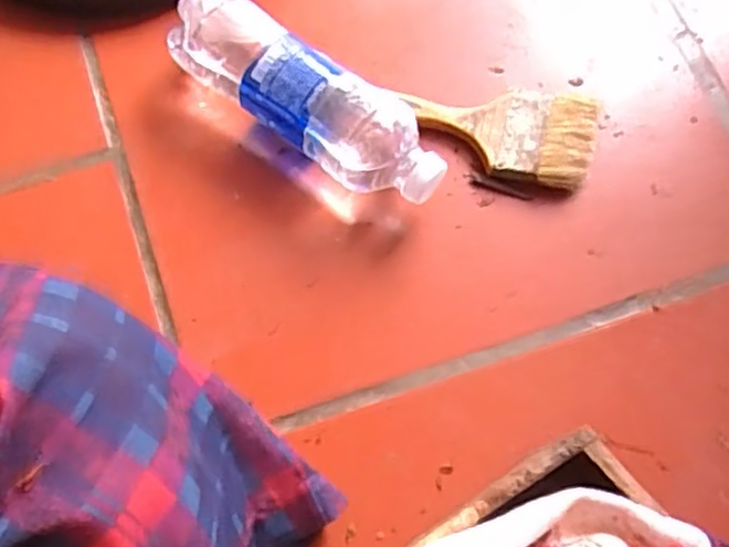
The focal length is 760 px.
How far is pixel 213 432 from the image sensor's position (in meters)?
0.367

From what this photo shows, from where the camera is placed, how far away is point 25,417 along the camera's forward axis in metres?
0.281

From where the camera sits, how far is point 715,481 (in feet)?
1.502

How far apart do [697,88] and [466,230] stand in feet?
0.668

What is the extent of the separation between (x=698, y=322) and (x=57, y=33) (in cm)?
49.5

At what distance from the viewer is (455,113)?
1.748 feet

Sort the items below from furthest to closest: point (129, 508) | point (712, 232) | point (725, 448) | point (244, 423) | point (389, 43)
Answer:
point (389, 43) → point (712, 232) → point (725, 448) → point (244, 423) → point (129, 508)

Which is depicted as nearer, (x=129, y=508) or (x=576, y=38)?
(x=129, y=508)

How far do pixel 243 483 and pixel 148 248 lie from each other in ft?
0.635

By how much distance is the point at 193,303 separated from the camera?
494 mm

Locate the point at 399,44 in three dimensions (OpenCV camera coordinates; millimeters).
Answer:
(24, -170, 575)

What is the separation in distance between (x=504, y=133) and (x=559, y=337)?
0.471 feet

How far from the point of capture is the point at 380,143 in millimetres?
487

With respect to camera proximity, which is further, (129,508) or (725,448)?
(725,448)

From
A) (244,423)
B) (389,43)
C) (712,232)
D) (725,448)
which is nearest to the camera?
(244,423)

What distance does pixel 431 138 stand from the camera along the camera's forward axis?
53.5 centimetres

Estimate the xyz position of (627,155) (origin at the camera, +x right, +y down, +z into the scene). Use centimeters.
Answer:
(17.9, -8.1, 53.9)

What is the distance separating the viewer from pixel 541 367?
481 mm

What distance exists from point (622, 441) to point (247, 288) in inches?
9.84

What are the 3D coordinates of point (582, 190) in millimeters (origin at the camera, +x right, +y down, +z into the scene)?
(144, -55, 521)

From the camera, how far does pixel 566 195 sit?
20.41 inches

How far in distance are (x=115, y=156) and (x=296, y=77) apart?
14.6cm
